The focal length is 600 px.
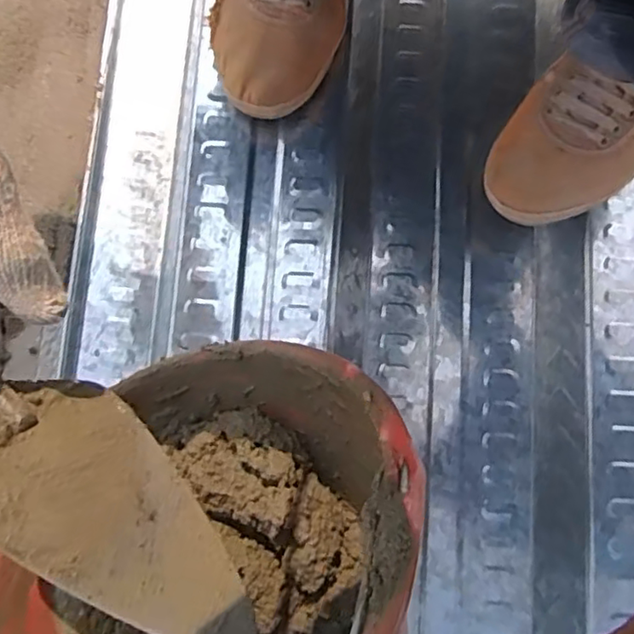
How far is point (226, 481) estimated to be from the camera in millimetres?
364

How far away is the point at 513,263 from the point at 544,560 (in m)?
0.240

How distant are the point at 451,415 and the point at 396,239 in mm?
157

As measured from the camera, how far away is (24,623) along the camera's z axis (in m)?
0.338

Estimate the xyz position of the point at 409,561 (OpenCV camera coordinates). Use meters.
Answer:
(0.038, 0.096, 0.242)

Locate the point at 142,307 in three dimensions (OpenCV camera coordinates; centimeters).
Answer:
(-14.7, -1.0, 53.2)

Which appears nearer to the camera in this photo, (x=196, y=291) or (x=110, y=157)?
(x=196, y=291)

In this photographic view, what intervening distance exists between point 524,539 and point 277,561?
0.222 m

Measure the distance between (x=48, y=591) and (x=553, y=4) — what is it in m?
0.585

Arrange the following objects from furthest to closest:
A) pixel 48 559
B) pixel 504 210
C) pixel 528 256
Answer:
pixel 528 256 > pixel 504 210 > pixel 48 559

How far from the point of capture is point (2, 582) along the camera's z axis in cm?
33.4

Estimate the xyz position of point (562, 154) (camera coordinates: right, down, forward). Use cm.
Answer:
(18.6, -12.3, 43.5)

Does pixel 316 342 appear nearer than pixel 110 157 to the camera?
Yes

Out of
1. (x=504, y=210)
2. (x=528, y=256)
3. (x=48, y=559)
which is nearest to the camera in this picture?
(x=48, y=559)

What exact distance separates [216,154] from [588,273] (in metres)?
0.312

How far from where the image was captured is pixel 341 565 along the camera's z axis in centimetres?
39.0

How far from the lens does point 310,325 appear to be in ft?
1.535

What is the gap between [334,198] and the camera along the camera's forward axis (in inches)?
18.84

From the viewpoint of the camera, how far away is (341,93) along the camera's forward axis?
499 mm

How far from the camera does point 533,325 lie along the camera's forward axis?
1.636 ft

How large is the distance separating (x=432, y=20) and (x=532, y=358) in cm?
32.4

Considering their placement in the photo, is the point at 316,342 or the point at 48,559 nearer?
the point at 48,559

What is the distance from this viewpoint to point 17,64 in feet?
1.792
